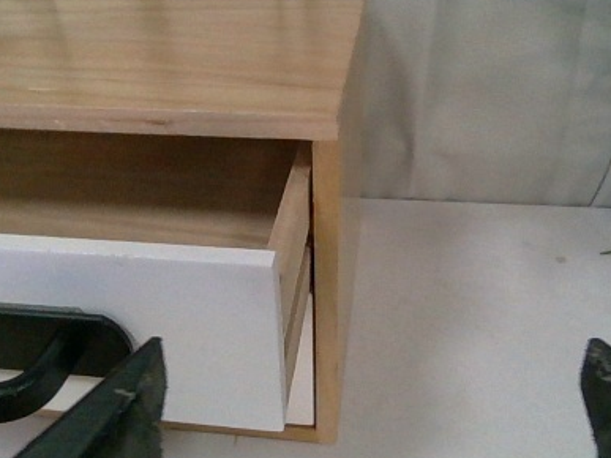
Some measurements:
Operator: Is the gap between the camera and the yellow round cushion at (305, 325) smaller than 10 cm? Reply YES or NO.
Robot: The camera can't see the yellow round cushion from here.
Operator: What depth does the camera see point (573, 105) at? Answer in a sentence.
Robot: Point (573, 105) sits 54.9 cm from the camera.
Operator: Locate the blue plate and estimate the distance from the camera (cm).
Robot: I don't see a blue plate.
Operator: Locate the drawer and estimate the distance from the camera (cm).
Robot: (122, 300), 21.1 cm
